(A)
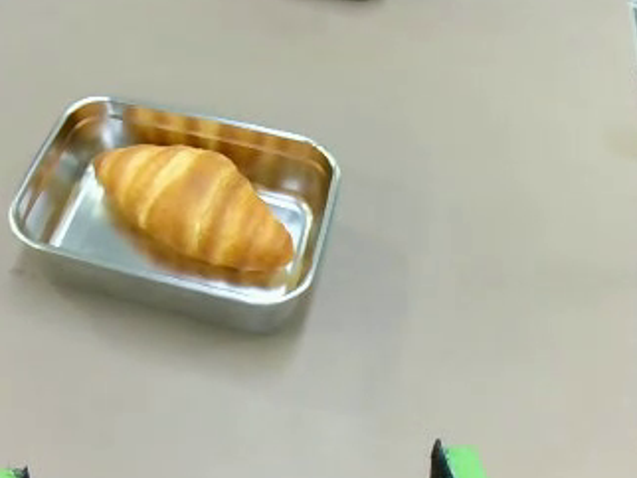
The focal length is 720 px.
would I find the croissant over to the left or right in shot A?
Left.

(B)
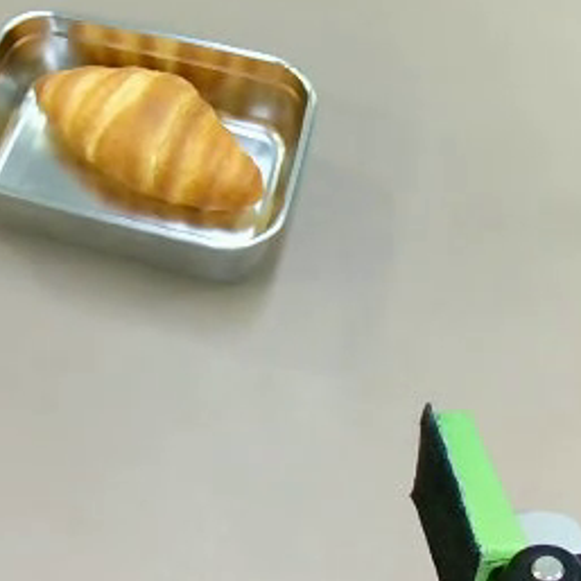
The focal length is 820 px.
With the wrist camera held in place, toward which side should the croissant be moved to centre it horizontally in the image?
Right.

